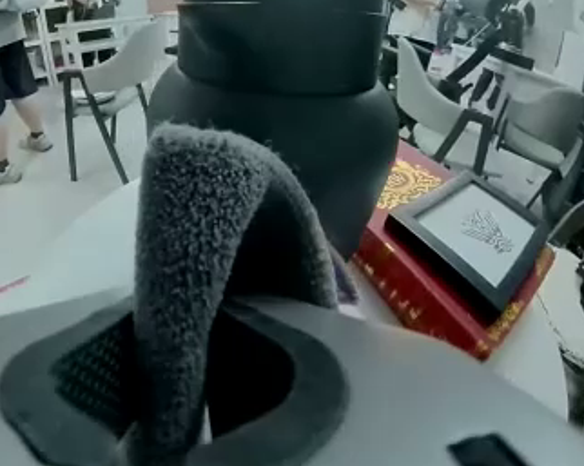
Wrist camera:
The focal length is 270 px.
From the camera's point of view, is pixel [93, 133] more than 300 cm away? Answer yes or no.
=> No.
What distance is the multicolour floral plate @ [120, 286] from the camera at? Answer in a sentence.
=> I don't see the multicolour floral plate anywhere in the frame.
